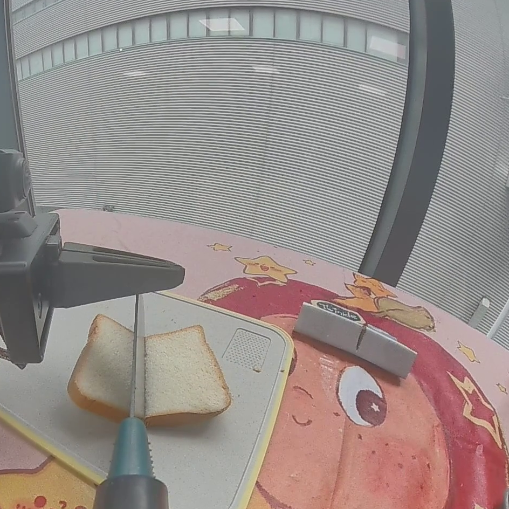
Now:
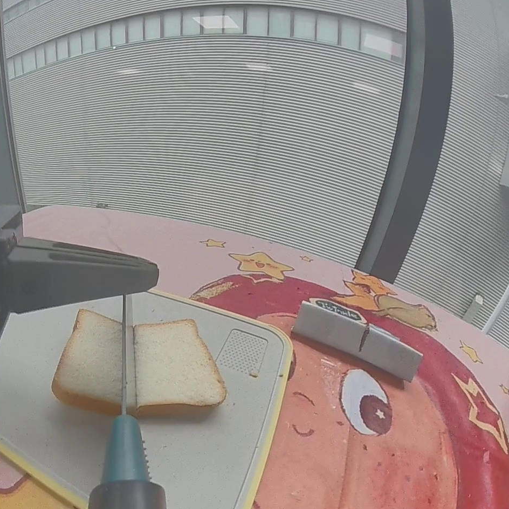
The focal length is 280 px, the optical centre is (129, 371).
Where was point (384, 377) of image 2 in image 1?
[380, 374]
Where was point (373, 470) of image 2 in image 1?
[367, 458]
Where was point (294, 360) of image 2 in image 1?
[295, 357]
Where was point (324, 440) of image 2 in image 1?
[322, 429]
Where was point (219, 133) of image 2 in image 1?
[226, 138]
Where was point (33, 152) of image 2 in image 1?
[43, 155]
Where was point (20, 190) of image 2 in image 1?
[30, 192]
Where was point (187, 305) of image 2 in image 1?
[195, 306]
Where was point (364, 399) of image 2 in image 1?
[360, 394]
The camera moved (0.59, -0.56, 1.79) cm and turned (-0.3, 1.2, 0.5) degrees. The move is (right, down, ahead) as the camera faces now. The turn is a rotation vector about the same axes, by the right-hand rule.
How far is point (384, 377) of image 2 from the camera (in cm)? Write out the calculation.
Same point in image 1: (380, 374)
Lens distortion: too large to triangulate
Depth ~ 18.4 cm
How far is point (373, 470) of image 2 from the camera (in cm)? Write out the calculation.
Same point in image 1: (367, 458)
Lens distortion: too large to triangulate
Depth ~ 13.2 cm
